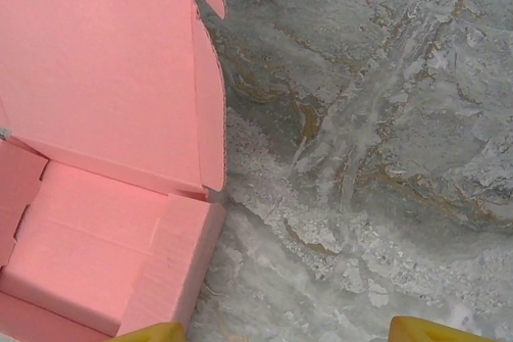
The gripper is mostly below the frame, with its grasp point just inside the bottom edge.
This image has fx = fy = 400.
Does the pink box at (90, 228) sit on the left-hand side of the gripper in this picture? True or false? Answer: true
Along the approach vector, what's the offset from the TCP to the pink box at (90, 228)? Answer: ~17.0 cm
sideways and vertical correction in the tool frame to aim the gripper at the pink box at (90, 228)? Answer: left: 13.5 cm, then down: 7.1 cm
